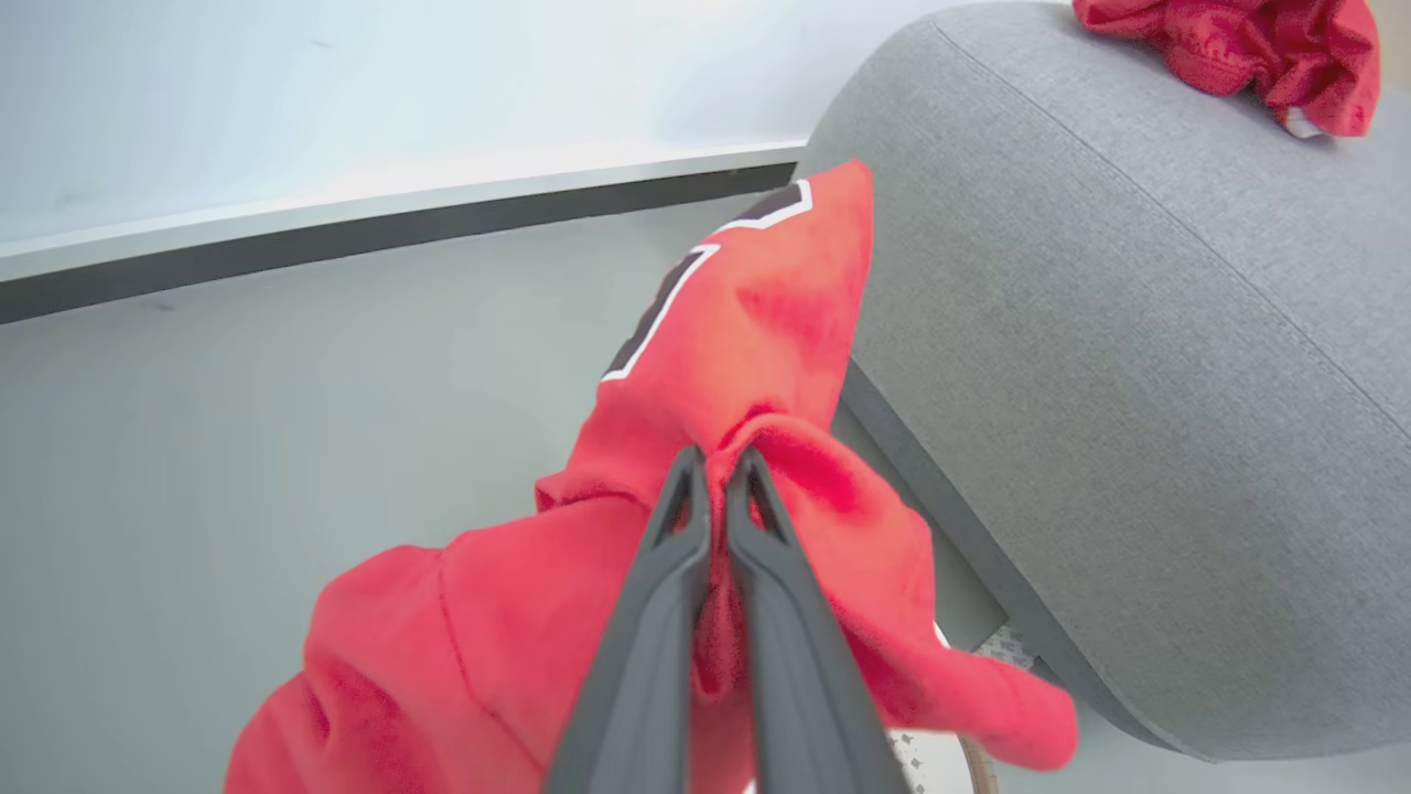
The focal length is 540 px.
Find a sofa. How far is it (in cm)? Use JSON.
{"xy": [1103, 387], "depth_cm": 31.5}
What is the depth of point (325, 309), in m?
0.500
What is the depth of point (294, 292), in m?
0.500
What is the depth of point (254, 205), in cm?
45.6
